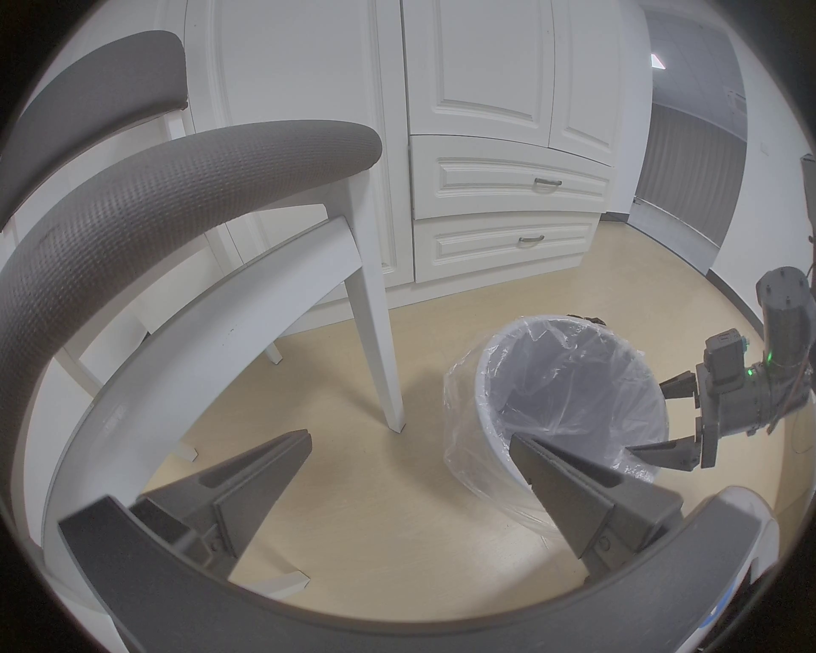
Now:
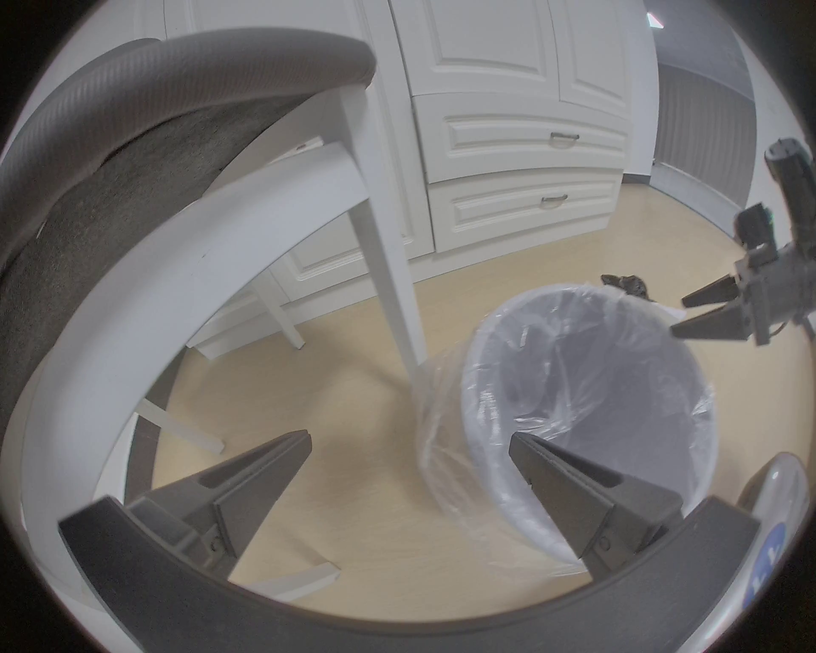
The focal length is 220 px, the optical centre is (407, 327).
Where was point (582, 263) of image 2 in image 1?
[551, 300]
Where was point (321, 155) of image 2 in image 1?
[326, 233]
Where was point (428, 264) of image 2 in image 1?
[406, 293]
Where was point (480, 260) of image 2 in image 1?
[456, 291]
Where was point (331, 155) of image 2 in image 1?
[334, 232]
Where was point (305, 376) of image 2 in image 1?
[281, 392]
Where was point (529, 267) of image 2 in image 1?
[501, 301]
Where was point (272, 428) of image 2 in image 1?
[247, 440]
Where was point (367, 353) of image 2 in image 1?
[343, 374]
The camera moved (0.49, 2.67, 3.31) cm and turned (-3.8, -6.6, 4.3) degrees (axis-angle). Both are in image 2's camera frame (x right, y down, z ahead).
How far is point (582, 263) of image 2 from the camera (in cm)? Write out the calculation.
Match in image 1: (551, 300)
Lens distortion: too large to triangulate
Depth by eye ≈ 55.7 cm
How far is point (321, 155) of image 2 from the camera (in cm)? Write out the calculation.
Match in image 1: (326, 233)
Lens distortion: too large to triangulate
Depth by eye ≈ 9.1 cm
